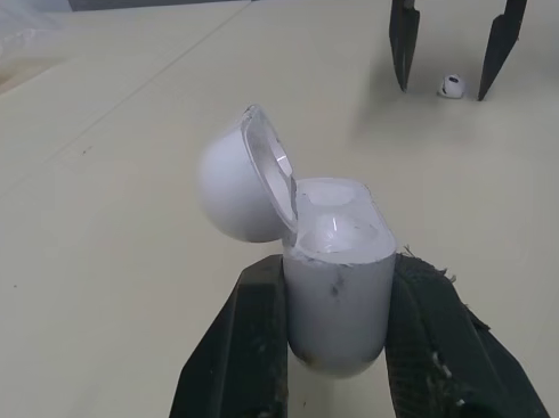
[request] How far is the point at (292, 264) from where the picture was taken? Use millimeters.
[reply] roughly 78 millimeters
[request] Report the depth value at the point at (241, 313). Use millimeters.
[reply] roughly 71 millimeters
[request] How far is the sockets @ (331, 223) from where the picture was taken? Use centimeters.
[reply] roughly 8.1 centimeters
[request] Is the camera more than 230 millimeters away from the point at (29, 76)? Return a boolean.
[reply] true
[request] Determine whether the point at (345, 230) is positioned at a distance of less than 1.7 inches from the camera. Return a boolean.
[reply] false
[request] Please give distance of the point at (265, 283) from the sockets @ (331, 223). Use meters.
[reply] roughly 0.016 meters
